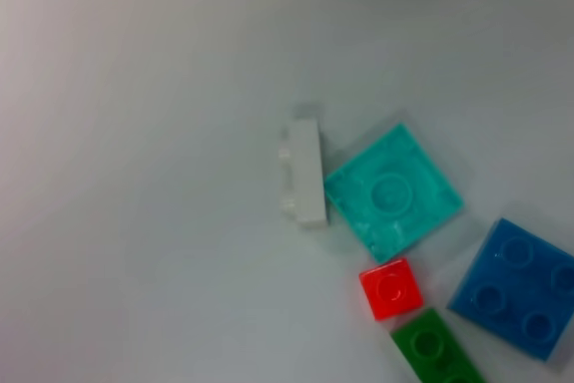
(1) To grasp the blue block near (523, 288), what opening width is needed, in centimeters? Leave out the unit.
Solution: 3.1
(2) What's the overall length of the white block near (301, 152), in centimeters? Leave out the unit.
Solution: 3.3
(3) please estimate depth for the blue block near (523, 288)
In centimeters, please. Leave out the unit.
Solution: 17.9
